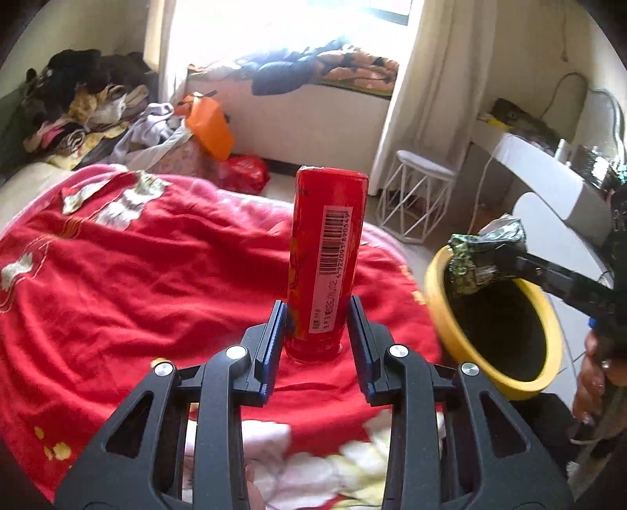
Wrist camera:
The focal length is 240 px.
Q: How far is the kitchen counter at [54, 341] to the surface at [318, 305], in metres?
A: Not in frame.
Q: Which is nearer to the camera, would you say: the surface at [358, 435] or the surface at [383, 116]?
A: The surface at [358, 435].
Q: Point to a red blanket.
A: [137, 274]
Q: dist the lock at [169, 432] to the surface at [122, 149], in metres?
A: Not in the image.
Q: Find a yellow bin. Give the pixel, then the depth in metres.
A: [435, 297], 0.247 metres
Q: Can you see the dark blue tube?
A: Nope.
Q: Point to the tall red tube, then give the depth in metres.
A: [325, 255], 0.092 metres
